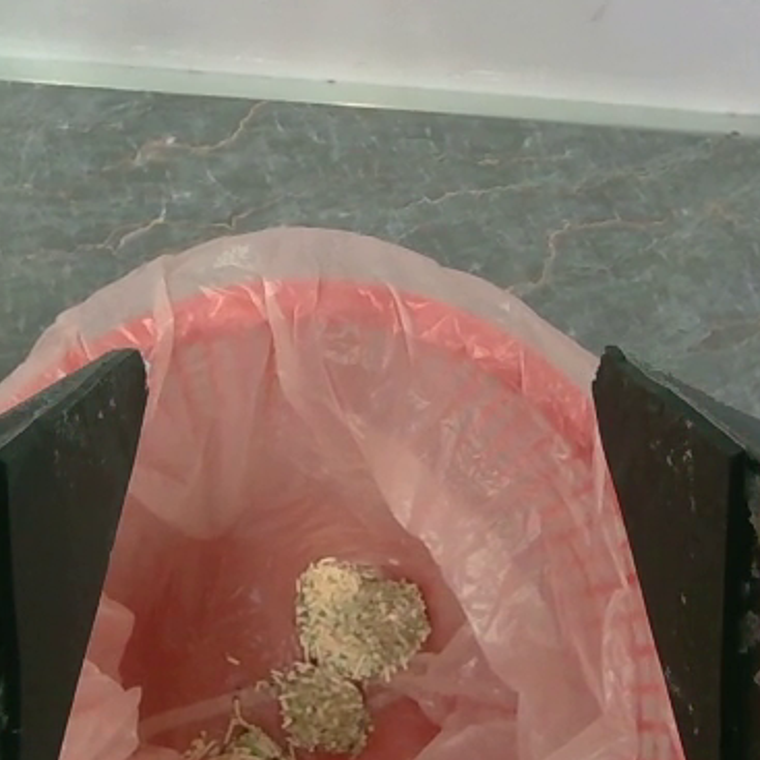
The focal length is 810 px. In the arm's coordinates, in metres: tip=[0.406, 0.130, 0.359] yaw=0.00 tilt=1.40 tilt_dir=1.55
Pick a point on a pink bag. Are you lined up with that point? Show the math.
Pink bag: pixel (340, 290)
Where the gripper would land, going straight down: (287, 609)
Gap right in the image ≈ 0.007 m
Gap up in the image ≈ 0.080 m
Image right, in the arm's axes = (cos(yaw), sin(yaw)) = (cos(0.00), sin(0.00)) = (1.000, 0.000)
Image up, in the arm's axes = (-sin(yaw), cos(yaw)) = (0.000, 1.000)
Move = gap right × image right + gap up × image up = 0.007 × (1.000, 0.000) + 0.080 × (0.000, 1.000) = (0.007, 0.080) m
Target = tip + move = (0.406, 0.130) + (0.007, 0.080) = (0.413, 0.210) m
Length of the move = √(0.007² + 0.080²) = 0.080 m
Lined up (within 0.02 m)? 0.080 ≥ 0.02, so no
